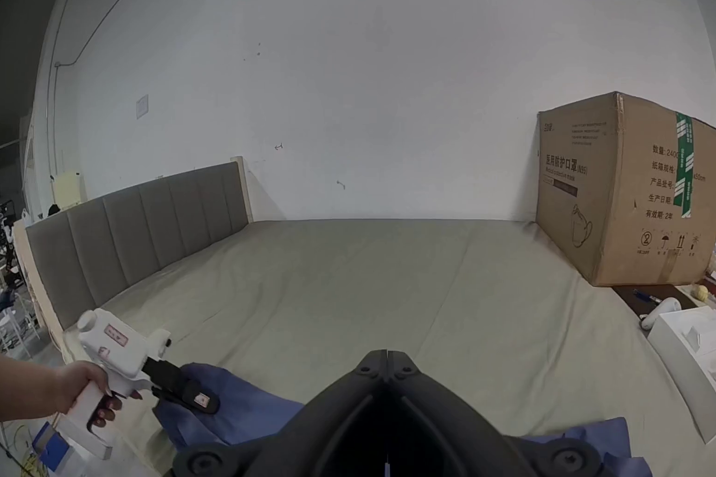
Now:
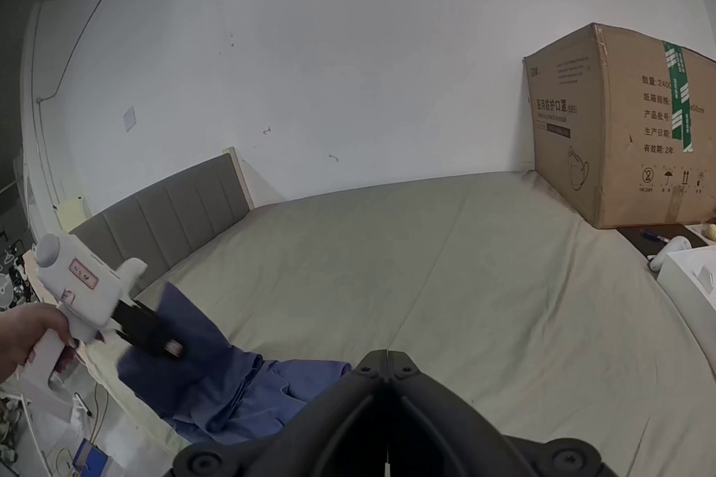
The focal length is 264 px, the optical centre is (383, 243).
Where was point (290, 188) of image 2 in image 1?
[293, 208]
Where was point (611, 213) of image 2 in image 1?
[609, 272]
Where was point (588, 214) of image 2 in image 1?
[586, 271]
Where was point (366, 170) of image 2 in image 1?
[372, 201]
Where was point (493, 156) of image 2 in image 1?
[497, 203]
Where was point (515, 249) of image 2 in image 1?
[517, 301]
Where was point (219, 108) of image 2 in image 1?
[234, 115]
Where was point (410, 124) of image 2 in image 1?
[422, 162]
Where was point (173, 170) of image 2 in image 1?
[177, 167]
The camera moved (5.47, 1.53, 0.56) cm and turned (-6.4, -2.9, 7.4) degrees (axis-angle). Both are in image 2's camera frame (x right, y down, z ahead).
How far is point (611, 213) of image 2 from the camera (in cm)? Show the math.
In image 1: (609, 272)
Lens distortion: too large to triangulate
Estimated depth ~ 49.3 cm
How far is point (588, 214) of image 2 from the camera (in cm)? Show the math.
In image 1: (586, 271)
Lens distortion: too large to triangulate
Estimated depth ~ 56.3 cm
